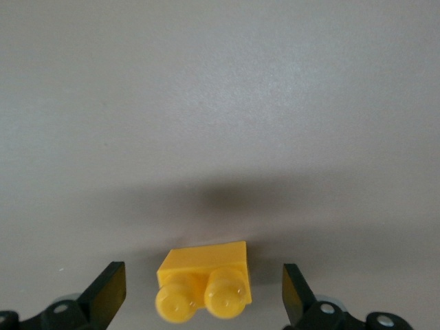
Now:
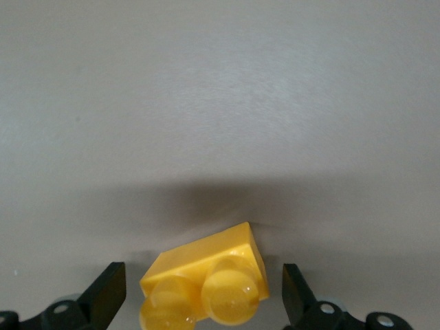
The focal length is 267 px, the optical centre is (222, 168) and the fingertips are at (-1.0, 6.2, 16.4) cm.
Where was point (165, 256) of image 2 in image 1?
[175, 253]
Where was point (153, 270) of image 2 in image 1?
[167, 264]
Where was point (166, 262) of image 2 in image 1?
[177, 260]
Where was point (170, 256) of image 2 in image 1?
[180, 254]
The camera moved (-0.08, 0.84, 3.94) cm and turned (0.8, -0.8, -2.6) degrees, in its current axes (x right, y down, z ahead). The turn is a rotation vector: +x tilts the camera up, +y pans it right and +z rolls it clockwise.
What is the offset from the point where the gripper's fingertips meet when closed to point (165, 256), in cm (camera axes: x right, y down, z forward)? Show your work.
Same point in image 1: (175, 253)
Lens distortion: small
Without the rotation = (175, 253) rotated by (-0.8, 0.8, 2.6) degrees = (175, 255)
Shift in x = 175 − 165 = 10 px
Pixels from centre = 175 − 222 = -47 px
Depth = (focal length × move right − pixels from centre × move ahead) / shift = (267 × (-0.08) − (-47) × 3.94) / 10 = (-21.36 − (-185.18)) / 10 = 163.82 / 10 = 16.4 cm
Right of the camera = (x − centre x) × depth / focal length = (165 − 222) × 16.4 / 267 = -3.5 cm
Down from the camera = (y − centre y) × depth / focal length = (256 − 168) × 16.4 / 267 = 5.4 cm
Offset = (right, down, depth) − fingertips = (-3.5, 5.4, 16.4) − (-1.0, 6.2, 16.4) = (-2.5, -0.8, 0.0) cm
Between the fingers? maybe
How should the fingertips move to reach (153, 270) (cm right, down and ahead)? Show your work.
Same point in image 1: (167, 264)
Lens distortion: small
Without the rotation = (167, 264) rotated by (-0.8, 0.8, 2.6) degrees = (166, 265)
Shift in x = 166 − 153 = 13 px
Pixels from centre = 166 − 222 = -56 px
Depth = (focal length × move right − pixels from centre × move ahead) / shift = (267 × (-0.08) − (-56) × 3.94) / 13 = (-21.36 − (-220.64)) / 13 = 199.28 / 13 = 15.3 cm
Right of the camera = (x − centre x) × depth / focal length = (153 − 222) × 15.3 / 267 = -4.0 cm
Down from the camera = (y − centre y) × depth / focal length = (270 − 168) × 15.3 / 267 = 5.8 cm
Offset = (right, down, depth) − fingertips = (-4.0, 5.8, 15.3) − (-1.0, 6.2, 16.4) = (-3.0, -0.4, -1.1) cm
Between the fingers? maybe
